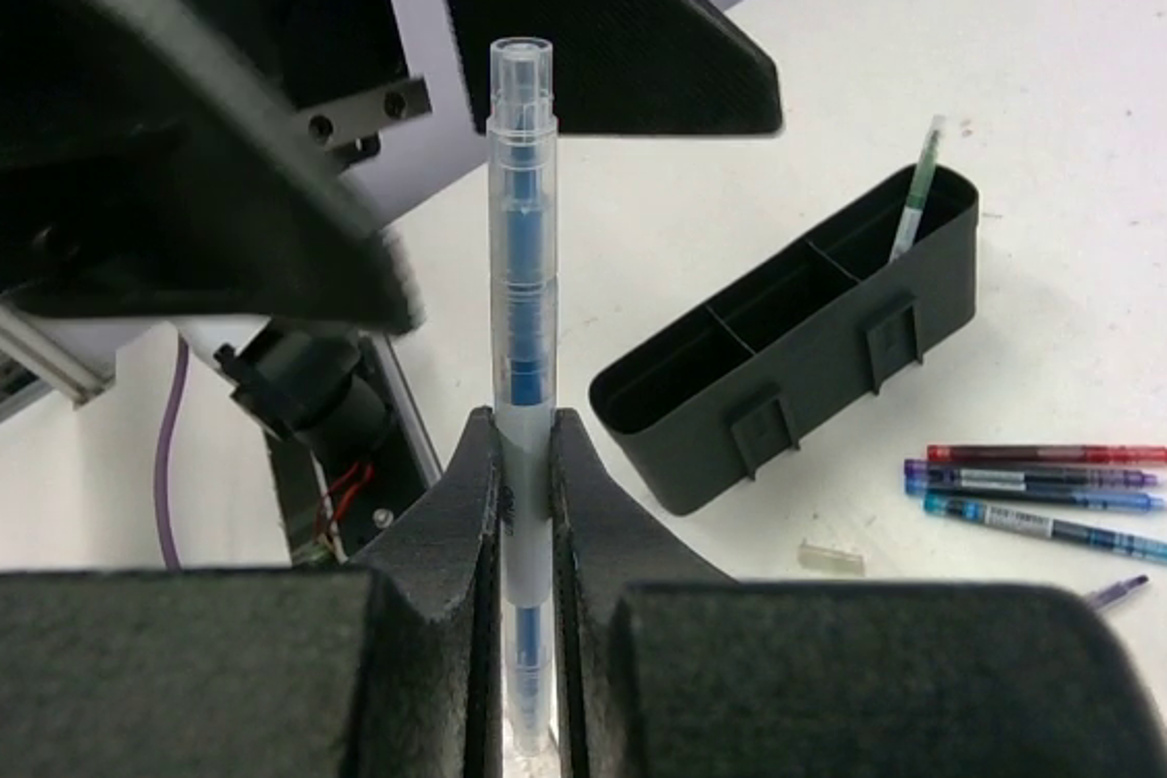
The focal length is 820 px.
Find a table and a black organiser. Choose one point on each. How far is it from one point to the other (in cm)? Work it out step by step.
Table: at (1023, 50), depth ≈ 62.4 cm
Black organiser: at (832, 379), depth ≈ 46.6 cm
Gap in the image plane ≈ 31.7 cm
Depth gap = 62.4 - 46.6 = 15.8 cm
Distance = √(gap in the image plane² + depth gap²) = √(31.7² + 15.8²) = 35.4 cm
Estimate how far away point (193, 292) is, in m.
0.11
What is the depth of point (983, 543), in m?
0.42
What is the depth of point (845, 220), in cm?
46.7
